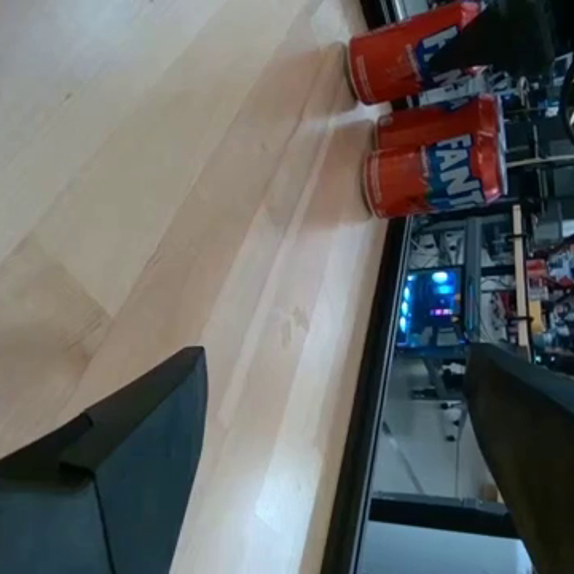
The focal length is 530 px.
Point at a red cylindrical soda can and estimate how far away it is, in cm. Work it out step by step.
Position in the image: (434, 177)
Opposite edges: (364, 184), (503, 166)
Apparent size = √((503 - 364)² + (184 - 166)²) = 140 px
True size ≈ 12.4 cm
Depth = focal length · true size / apparent size = 530 · 12.4 / 140 = 46.9 cm
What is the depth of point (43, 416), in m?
0.182
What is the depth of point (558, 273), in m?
3.260
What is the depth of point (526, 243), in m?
3.165
